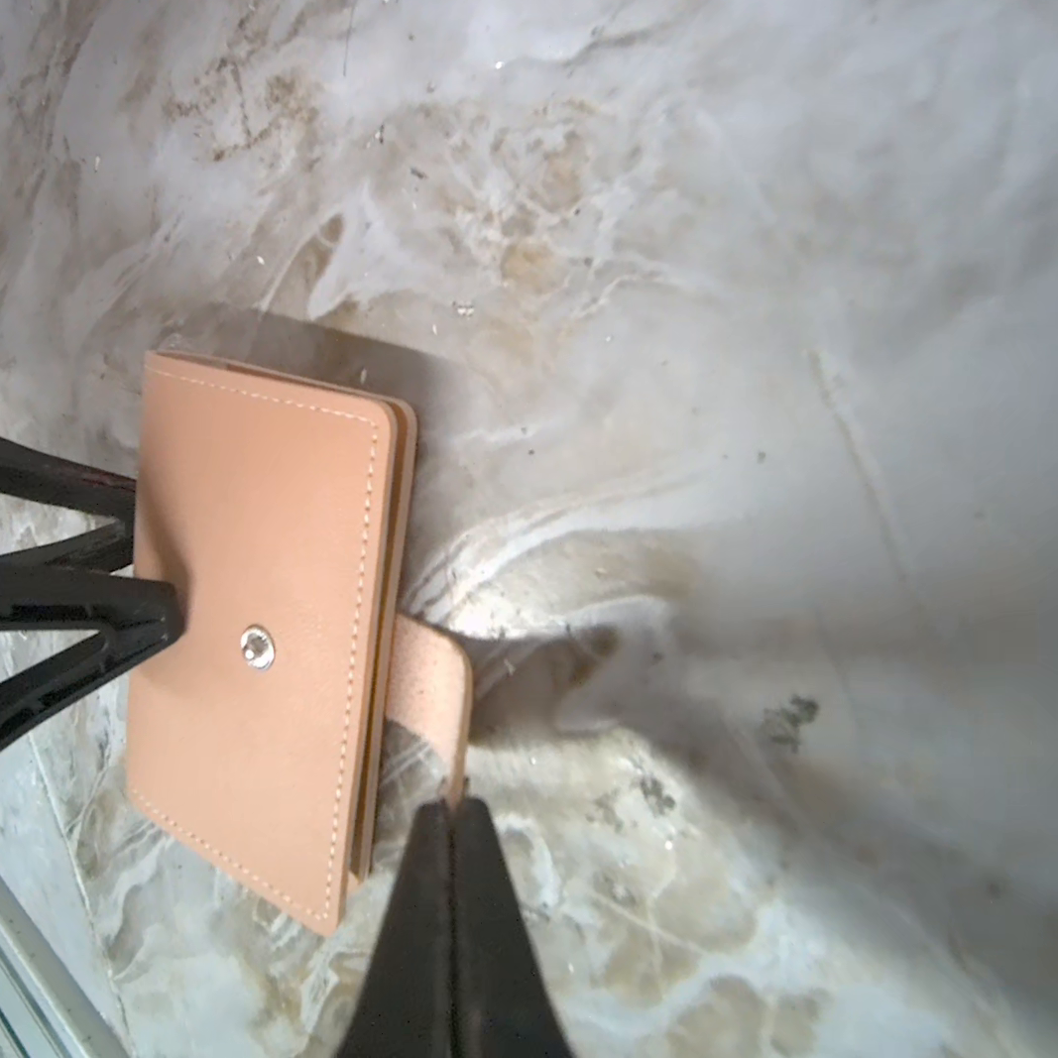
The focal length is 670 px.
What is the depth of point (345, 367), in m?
0.143
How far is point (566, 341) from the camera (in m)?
0.114
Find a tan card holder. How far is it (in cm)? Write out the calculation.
Position in the image: (278, 460)
Opposite edges: (288, 914), (314, 382)
Size in the image = √((314 - 288)² + (914 - 382)²) = 533 px
True size ≈ 10.7 cm
Distance from the camera = focal length · true size / size in the image = 670 · 10.7 / 533 = 13.5 cm
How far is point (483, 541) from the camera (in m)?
0.127
